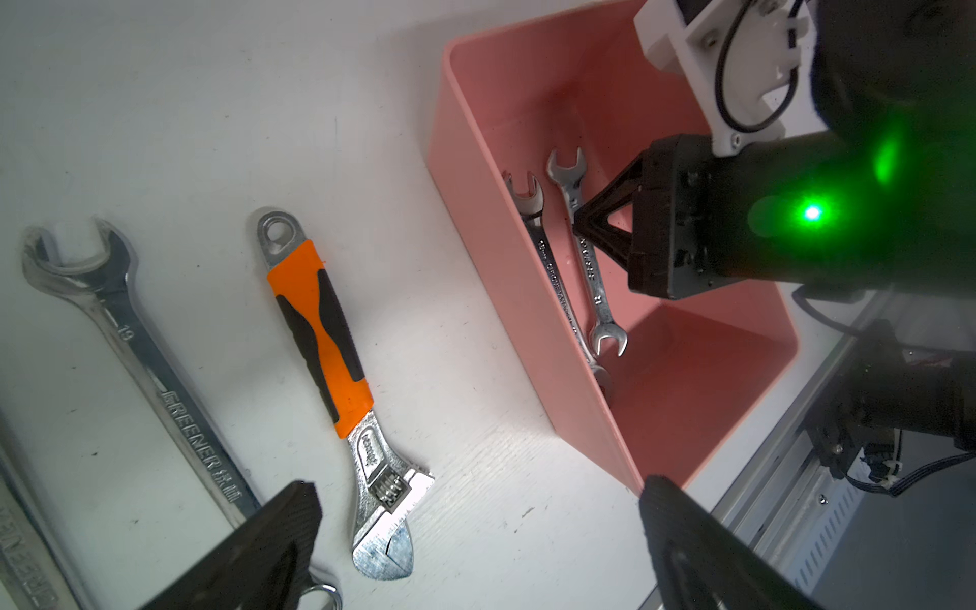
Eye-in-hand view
Q1. Is the gripper to the left of the big wrench at (89, 284) in the image? Answer yes or no.
A1. no

Q2. Estimate the distance from the camera to the big wrench at (89, 284). Say it as you would aloud.
A2. sixteen centimetres

Q3. tell me up or down in the wrist image to point at the big wrench at (89, 284)
A3. up

